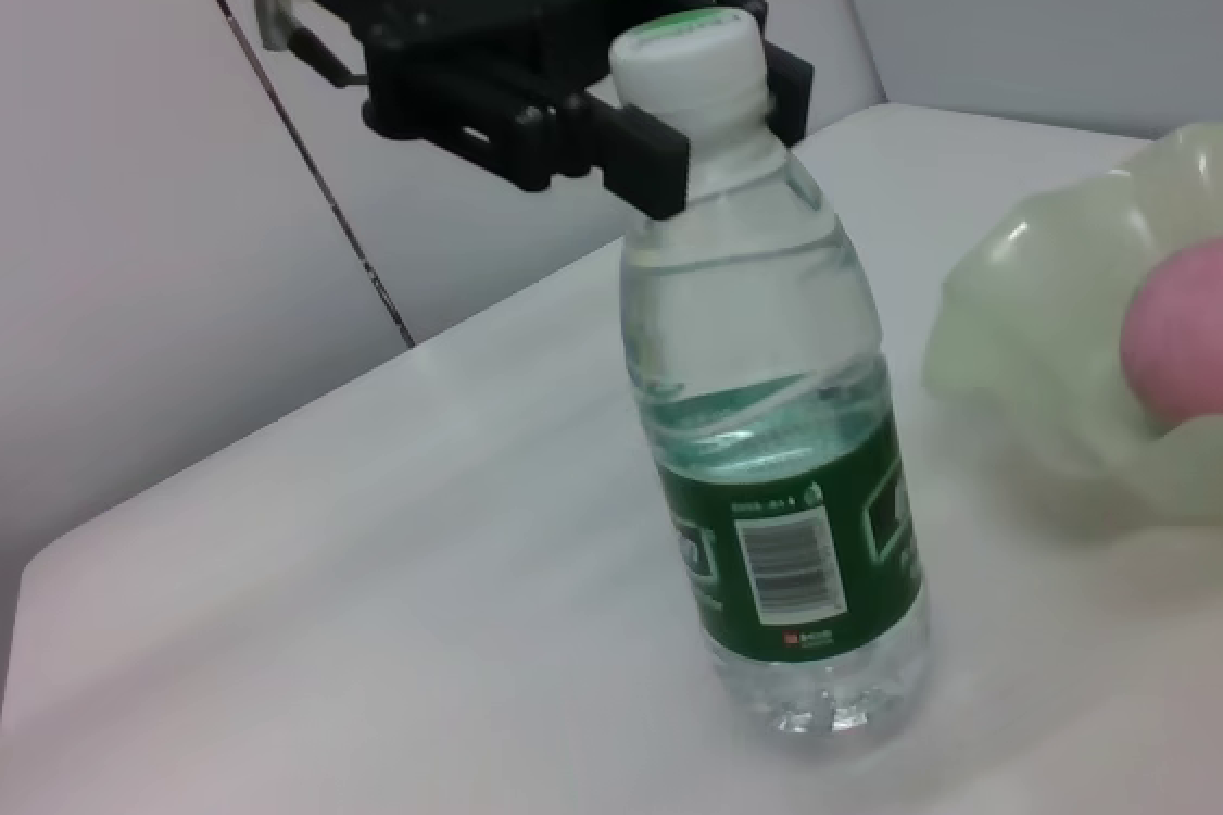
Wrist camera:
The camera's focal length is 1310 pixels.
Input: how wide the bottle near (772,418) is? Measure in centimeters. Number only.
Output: 6.0
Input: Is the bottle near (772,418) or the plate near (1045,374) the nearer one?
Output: bottle
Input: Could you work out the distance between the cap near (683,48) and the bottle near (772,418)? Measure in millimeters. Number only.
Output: 86
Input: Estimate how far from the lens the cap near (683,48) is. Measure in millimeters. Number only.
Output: 283
